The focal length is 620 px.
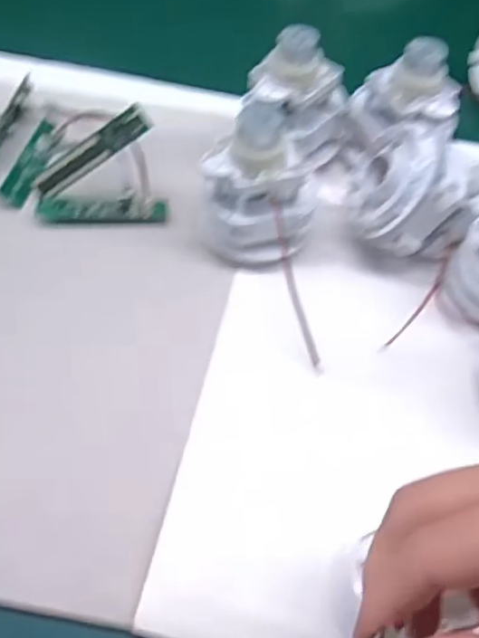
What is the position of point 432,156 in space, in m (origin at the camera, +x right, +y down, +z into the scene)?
(0.106, -0.089, 0.346)

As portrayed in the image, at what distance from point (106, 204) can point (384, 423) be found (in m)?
0.219

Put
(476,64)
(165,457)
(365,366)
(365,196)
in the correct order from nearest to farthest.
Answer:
(165,457) < (365,366) < (365,196) < (476,64)

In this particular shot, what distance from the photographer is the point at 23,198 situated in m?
0.408

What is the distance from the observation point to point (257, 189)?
1.151ft

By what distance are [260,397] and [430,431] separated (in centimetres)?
9.0

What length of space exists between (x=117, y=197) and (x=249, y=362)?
0.151 meters

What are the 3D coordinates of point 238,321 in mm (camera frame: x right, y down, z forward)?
(-1, 2, 358)

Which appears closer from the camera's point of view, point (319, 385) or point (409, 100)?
point (319, 385)

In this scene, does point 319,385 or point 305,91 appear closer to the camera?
point 319,385

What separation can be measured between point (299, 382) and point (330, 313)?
56mm

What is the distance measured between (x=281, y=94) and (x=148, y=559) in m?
0.284

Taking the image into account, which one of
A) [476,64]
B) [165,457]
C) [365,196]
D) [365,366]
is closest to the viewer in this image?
[165,457]

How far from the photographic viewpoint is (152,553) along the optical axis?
10.81 inches

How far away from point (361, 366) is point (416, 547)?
0.188 metres

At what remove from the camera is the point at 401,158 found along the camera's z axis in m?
0.355

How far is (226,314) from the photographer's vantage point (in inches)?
14.25

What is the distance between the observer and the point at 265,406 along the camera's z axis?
328 mm

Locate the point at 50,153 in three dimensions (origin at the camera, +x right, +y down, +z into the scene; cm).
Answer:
(-13.2, -11.6, 43.7)

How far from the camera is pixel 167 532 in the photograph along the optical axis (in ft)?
0.918

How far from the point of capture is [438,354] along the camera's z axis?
35.4cm

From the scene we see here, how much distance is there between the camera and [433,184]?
1.146ft

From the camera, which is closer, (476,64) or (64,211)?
(64,211)
